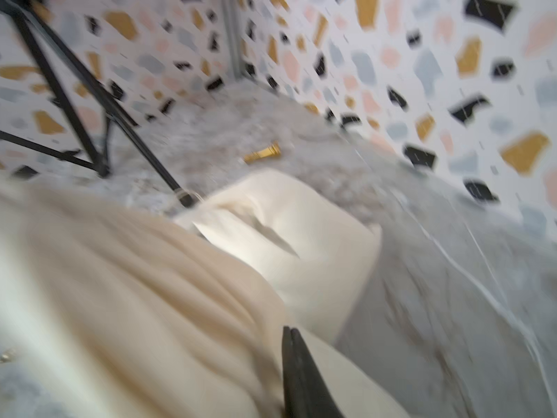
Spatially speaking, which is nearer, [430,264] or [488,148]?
[430,264]

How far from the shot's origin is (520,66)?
278 millimetres

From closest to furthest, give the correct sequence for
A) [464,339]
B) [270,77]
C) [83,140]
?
[464,339] < [83,140] < [270,77]

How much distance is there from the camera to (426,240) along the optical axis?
0.327 metres

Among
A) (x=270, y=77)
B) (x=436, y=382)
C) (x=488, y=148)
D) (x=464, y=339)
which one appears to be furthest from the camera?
(x=270, y=77)

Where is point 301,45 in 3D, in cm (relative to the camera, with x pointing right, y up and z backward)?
(4.6, 31.4, -48.2)

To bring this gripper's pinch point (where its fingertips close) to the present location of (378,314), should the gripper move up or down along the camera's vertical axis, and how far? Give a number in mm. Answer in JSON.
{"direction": "down", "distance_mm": 62}

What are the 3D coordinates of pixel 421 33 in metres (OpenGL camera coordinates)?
(0.195, 0.224, -0.328)

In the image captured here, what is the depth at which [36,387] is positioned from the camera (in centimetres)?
24.5

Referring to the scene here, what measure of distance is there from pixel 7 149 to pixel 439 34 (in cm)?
78.8

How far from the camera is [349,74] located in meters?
0.435

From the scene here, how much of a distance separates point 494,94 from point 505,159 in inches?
3.31

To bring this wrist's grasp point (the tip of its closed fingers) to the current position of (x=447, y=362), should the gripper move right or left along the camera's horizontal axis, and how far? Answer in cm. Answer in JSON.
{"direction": "right", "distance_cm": 17.5}

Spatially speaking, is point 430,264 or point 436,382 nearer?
point 436,382

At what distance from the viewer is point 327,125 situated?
1.594 ft

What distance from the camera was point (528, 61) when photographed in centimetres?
27.2

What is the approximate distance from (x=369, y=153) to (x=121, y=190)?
45.5 centimetres

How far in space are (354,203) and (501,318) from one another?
0.657ft

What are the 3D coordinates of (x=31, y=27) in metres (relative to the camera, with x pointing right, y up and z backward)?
(-0.325, 0.223, -0.291)

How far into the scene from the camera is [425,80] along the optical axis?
35.3 centimetres

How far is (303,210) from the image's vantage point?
260mm

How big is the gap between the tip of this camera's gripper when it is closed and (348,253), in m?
0.168

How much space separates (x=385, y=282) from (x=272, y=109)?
0.407 m

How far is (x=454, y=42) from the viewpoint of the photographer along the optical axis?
1.016 ft

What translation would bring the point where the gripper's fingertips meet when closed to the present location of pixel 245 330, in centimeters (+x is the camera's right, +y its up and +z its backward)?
(-1.4, -1.0, -2.8)

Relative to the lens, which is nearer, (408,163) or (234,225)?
(234,225)

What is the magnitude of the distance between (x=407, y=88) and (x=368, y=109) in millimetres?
75
